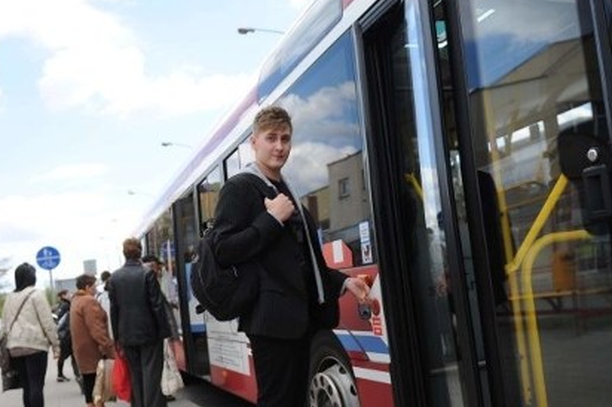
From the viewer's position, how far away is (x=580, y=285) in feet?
8.37

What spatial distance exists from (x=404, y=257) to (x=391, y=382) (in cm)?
64

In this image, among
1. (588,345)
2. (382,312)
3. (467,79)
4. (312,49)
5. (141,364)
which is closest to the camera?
(588,345)

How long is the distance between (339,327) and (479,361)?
1349 mm

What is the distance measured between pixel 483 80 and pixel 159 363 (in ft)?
17.3

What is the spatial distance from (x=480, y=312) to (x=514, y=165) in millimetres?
611

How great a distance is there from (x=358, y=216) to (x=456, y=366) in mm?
1080

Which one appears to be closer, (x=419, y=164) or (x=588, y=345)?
(x=588, y=345)

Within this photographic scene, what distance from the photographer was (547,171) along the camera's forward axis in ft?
8.77

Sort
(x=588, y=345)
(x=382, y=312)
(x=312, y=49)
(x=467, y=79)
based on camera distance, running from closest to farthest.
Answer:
(x=588, y=345), (x=467, y=79), (x=382, y=312), (x=312, y=49)

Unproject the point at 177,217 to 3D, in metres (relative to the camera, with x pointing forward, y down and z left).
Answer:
(9.17, 0.18, 1.63)

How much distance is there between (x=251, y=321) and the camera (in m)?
3.32

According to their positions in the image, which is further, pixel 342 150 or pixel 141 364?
pixel 141 364

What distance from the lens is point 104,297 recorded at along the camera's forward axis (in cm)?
953

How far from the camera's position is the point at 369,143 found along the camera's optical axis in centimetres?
374

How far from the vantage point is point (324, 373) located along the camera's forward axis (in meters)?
4.44

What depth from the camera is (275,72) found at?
5.46 m

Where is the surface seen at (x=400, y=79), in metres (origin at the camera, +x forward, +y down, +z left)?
(3.62, -0.60, -0.45)

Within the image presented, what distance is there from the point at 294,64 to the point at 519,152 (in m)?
2.47

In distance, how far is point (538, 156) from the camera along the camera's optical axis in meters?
2.71

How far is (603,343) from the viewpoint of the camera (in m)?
2.45

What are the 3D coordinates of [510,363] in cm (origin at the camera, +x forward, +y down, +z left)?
(286, 62, -79)

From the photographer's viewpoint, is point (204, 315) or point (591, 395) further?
point (204, 315)
